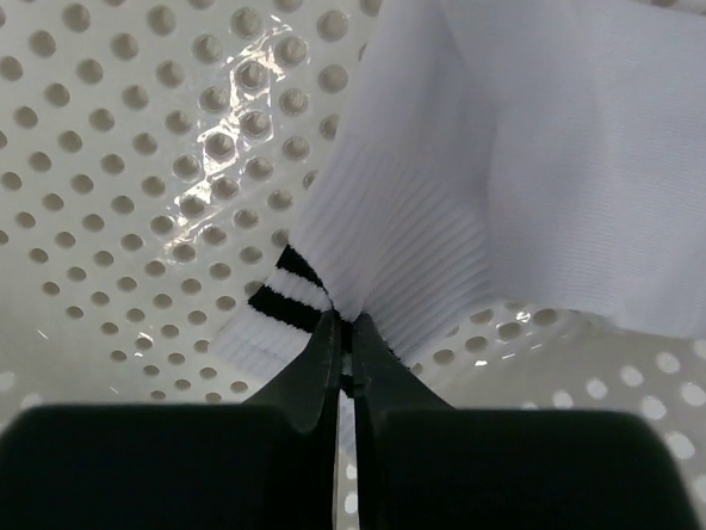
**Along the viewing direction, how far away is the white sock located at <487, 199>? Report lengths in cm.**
About 12.9 cm

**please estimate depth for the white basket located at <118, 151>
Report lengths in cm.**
About 13.0 cm

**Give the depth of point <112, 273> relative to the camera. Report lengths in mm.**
About 149 mm

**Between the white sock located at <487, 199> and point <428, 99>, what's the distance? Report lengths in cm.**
About 3.2 cm

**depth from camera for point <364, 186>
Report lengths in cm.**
About 12.6 cm

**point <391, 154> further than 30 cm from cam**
No

